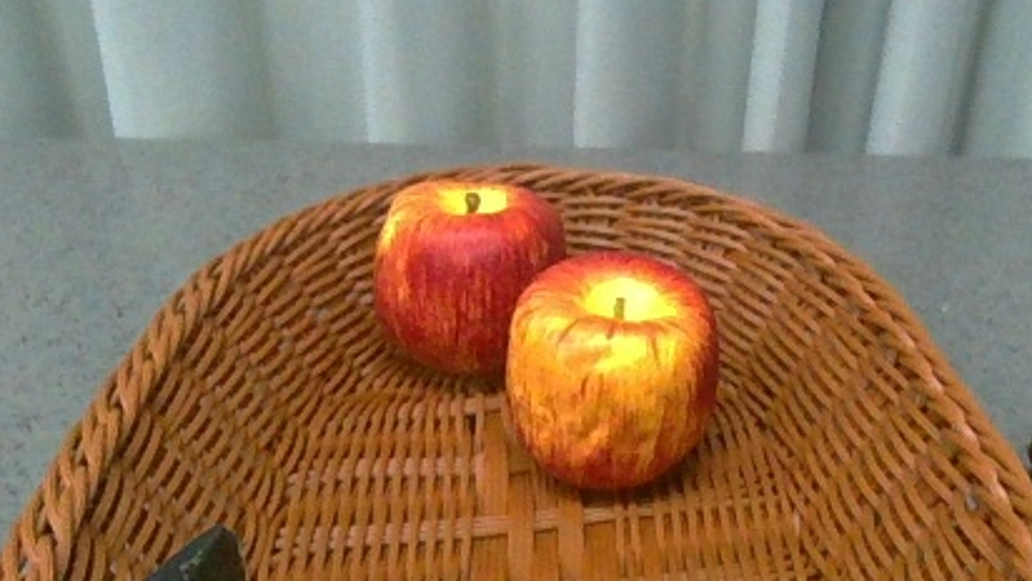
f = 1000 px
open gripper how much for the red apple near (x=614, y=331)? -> 6.4 cm
